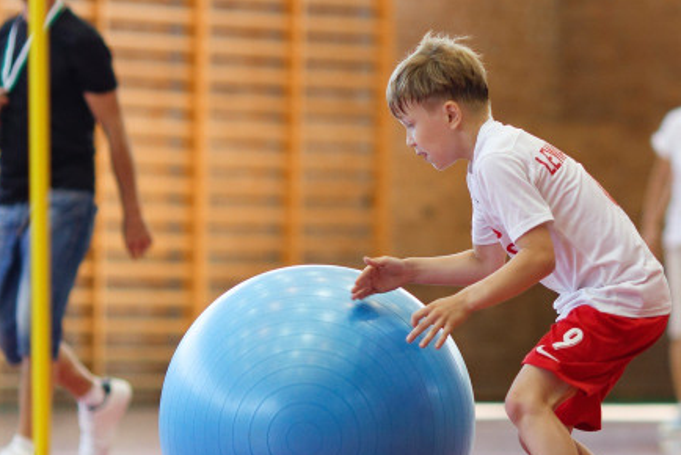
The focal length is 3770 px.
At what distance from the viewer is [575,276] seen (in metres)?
8.68

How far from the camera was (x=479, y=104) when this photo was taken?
8.47 m

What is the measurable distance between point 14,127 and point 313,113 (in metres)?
12.9

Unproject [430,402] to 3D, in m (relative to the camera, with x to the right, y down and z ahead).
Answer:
(0.20, 0.39, 8.33)

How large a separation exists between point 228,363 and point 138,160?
16357mm

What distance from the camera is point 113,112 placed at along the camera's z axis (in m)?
13.1

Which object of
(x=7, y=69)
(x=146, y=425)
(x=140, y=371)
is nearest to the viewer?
(x=7, y=69)

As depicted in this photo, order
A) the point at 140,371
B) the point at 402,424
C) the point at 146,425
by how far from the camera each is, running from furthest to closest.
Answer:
the point at 140,371, the point at 146,425, the point at 402,424

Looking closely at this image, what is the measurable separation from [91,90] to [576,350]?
16.0 feet

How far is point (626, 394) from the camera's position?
2622 cm

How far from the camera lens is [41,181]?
20.9ft

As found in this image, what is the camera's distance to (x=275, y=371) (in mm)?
8213

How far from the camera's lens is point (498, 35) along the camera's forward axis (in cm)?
2733

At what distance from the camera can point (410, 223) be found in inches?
1051

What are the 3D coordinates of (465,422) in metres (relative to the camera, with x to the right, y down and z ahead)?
(0.28, 0.45, 8.59)

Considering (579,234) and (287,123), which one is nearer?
(579,234)

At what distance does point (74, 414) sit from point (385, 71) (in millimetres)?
5032

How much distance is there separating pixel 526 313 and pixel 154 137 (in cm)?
362

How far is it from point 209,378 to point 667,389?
18.4 metres

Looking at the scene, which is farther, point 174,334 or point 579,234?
point 174,334

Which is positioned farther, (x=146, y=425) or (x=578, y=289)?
(x=146, y=425)

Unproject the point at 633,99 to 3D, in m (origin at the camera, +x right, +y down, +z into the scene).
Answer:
(2.13, -0.93, 27.46)

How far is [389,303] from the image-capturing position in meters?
8.58
